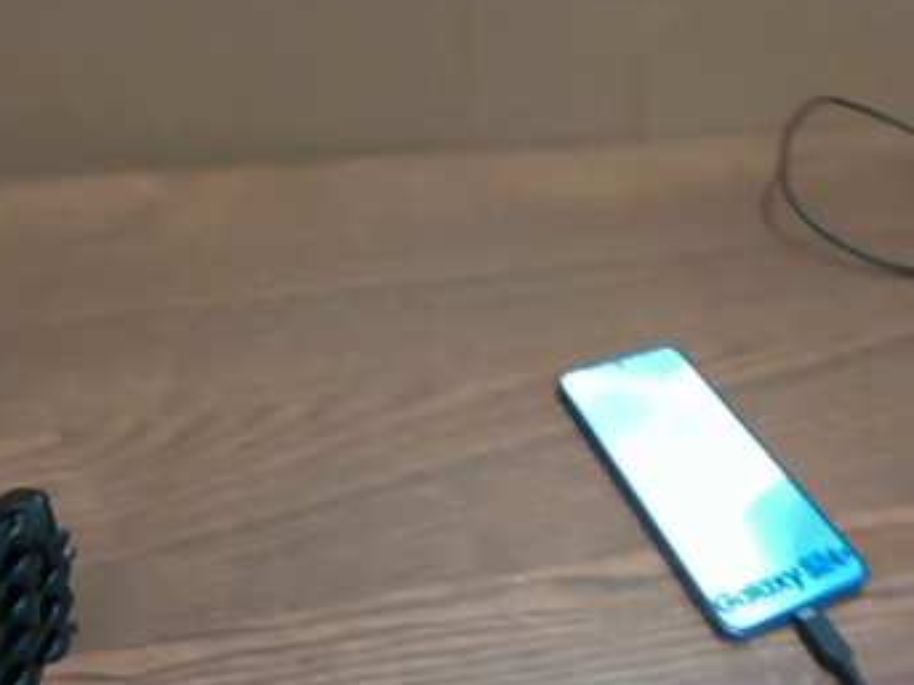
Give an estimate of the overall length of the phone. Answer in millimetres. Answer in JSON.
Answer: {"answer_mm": 151}
